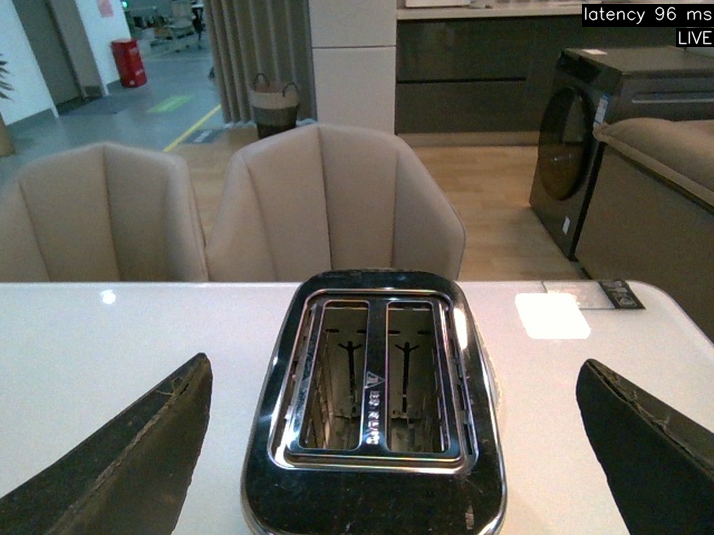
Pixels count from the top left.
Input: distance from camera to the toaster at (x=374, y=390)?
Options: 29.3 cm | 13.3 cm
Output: 29.3 cm
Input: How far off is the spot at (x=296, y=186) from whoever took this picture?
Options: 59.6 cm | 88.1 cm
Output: 88.1 cm
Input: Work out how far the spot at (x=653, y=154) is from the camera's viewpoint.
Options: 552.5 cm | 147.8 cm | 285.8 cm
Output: 147.8 cm
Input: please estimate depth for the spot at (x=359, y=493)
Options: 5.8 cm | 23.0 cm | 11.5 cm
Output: 23.0 cm
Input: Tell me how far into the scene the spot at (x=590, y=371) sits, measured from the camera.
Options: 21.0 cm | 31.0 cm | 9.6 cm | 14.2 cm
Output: 9.6 cm
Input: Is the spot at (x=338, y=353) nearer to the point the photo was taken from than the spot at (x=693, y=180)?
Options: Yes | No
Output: Yes
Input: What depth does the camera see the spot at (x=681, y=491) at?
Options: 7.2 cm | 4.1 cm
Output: 7.2 cm
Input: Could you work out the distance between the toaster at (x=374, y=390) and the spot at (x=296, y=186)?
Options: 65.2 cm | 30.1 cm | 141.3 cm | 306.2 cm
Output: 65.2 cm
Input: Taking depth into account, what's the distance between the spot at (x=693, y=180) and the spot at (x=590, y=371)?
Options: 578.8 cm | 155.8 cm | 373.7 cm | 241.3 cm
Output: 155.8 cm
